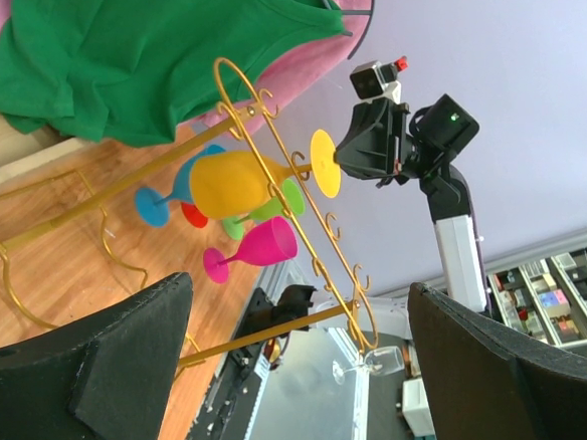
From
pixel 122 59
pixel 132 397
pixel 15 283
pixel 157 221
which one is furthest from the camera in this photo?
pixel 157 221

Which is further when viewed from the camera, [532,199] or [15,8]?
[532,199]

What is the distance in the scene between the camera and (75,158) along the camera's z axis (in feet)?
1.929

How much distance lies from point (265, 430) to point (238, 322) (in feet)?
0.682

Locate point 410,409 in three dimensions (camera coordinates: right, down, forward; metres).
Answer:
(1.086, 1.757, 3.548)

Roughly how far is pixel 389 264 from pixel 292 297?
15.40 inches

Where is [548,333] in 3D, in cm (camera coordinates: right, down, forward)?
(267.9, 118.9, 401.1)

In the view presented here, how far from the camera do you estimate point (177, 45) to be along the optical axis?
1.941 ft

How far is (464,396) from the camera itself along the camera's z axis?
92 mm

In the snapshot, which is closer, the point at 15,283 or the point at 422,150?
the point at 15,283

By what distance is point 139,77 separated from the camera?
61.3 centimetres

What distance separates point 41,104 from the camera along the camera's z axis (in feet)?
1.664

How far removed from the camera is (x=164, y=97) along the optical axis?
61.2cm

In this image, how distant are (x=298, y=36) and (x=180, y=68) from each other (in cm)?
18.5

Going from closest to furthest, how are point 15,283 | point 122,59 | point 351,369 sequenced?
point 15,283
point 122,59
point 351,369

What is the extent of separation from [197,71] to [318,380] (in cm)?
75.9

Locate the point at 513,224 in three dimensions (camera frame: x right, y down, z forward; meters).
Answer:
(0.517, 0.011, 0.911)

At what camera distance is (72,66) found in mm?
569

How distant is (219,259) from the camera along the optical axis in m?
0.796

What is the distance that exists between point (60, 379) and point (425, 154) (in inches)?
22.07

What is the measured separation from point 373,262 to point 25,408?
1.026 m

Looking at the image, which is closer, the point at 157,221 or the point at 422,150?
the point at 422,150

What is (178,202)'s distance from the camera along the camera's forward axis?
2.484 feet
